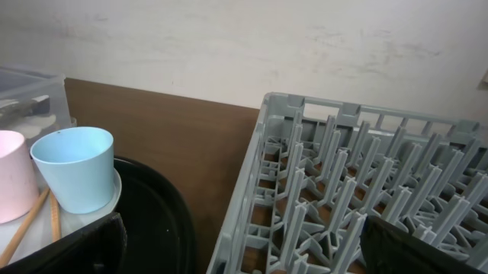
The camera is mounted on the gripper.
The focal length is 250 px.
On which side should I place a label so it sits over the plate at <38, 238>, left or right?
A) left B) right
A

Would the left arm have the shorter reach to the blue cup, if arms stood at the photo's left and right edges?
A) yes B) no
A

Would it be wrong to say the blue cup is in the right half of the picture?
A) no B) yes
B

